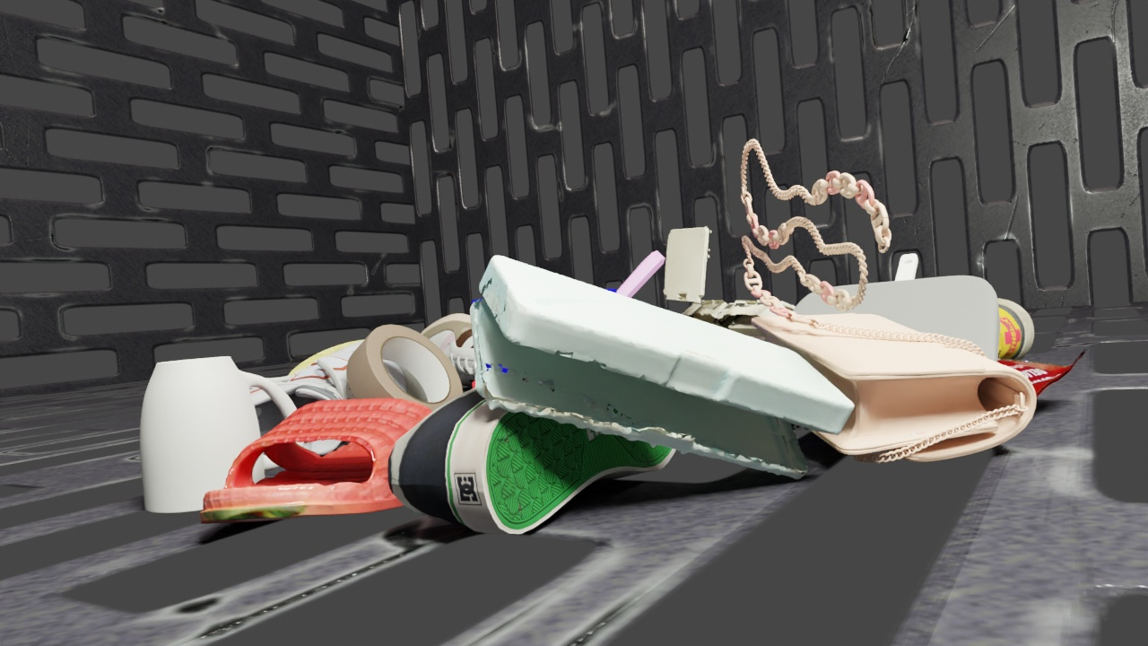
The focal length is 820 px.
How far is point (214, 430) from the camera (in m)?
0.504
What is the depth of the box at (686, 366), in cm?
41.2
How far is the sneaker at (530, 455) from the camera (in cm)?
46.8
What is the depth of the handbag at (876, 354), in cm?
49.3
